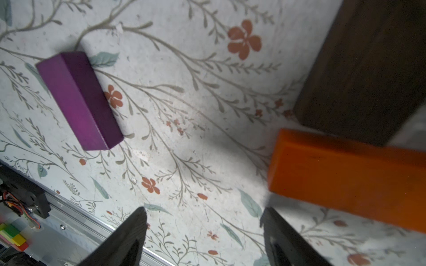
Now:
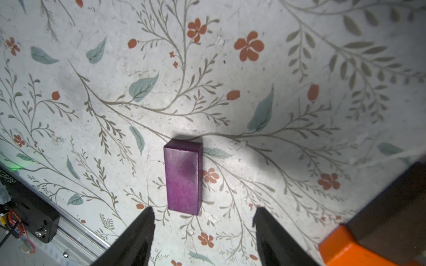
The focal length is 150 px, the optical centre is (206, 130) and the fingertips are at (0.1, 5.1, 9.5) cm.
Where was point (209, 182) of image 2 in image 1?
[117, 107]
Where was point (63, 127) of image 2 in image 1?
out of view
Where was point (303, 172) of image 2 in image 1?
[203, 42]
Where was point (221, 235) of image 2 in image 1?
[160, 175]
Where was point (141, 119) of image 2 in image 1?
[26, 48]
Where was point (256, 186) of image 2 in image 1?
[162, 92]
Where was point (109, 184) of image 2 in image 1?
[51, 145]
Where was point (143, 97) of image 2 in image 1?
[11, 15]
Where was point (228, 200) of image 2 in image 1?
[145, 125]
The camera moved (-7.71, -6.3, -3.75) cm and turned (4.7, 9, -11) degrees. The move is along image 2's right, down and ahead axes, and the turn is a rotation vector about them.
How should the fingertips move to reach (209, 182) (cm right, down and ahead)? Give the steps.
Same point in image 1: (117, 107)
Lens distortion: small
With the camera's turn undone = (117, 107) rotated by (-4.7, -9, 11) degrees = (89, 97)
Parallax in x = 89 - 209 = -120 px
Pixels from centre = 89 - 206 = -117 px
Depth = (focal length · move right - pixels from centre · move ahead) / parallax = (150 · (-7.71) - (-117) · (-3.75)) / (-120) = (-1156.5 - 438.75) / (-120) = -1595.25 / (-120) = 13.3 cm
Right of the camera ≈ 0.2 cm
Down from the camera ≈ 4.3 cm
Offset = (right, down, depth) - fingertips = (0.2, 4.3, 13.3) - (0.1, 5.1, 9.5) = (0.1, -0.8, 3.8) cm
Between the fingers? no
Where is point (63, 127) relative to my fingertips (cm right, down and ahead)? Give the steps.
Same point in image 1: out of view, so can't triangulate
Depth ≈ 15.3 cm
Right of the camera ≈ -14.7 cm
Down from the camera ≈ -0.2 cm
Offset = (right, down, depth) - fingertips = (-14.7, -0.2, 15.3) - (0.1, 5.1, 9.5) = (-14.8, -5.3, 5.8) cm
Between the fingers? no
